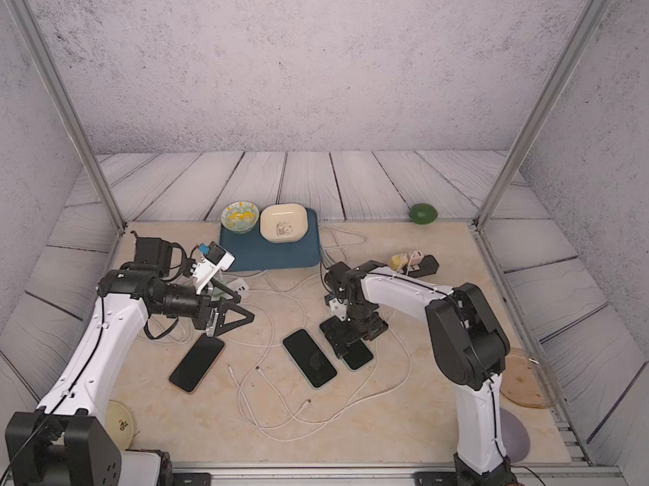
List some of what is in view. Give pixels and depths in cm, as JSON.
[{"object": "pink case phone", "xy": [189, 372], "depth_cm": 90.8}, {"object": "white charging cable", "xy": [249, 396], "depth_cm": 87.3}, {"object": "small patterned bowl", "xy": [237, 217], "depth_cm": 121.1}, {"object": "cream square dish", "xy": [280, 222], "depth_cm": 119.4}, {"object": "green round fruit", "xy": [421, 213], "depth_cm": 120.3}]
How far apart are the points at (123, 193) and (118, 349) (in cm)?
80.6
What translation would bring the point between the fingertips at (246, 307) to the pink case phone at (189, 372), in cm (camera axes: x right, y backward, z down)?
-15.0, -17.9, 18.1
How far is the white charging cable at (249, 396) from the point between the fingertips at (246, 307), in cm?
26.7
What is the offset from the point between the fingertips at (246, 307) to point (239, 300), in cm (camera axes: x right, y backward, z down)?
-1.9, -4.2, -0.9
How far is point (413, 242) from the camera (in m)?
1.193
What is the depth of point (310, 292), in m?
1.056
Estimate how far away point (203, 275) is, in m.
0.676
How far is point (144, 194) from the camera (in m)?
1.191
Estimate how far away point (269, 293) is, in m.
1.056
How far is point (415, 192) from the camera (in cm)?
119.5
